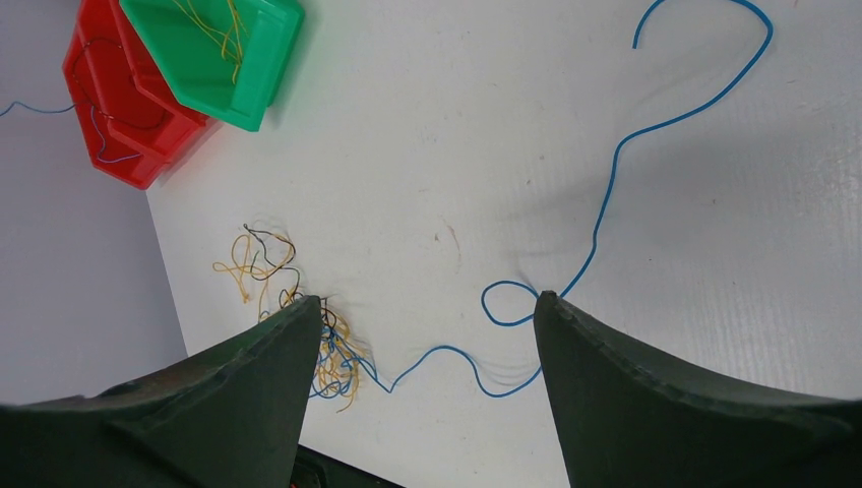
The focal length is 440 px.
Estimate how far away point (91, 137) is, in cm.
58.9
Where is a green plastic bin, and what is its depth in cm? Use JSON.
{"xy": [195, 68], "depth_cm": 40.1}
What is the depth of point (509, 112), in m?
0.269
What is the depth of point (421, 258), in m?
0.341
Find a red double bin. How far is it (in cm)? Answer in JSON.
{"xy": [135, 121], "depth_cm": 51.8}
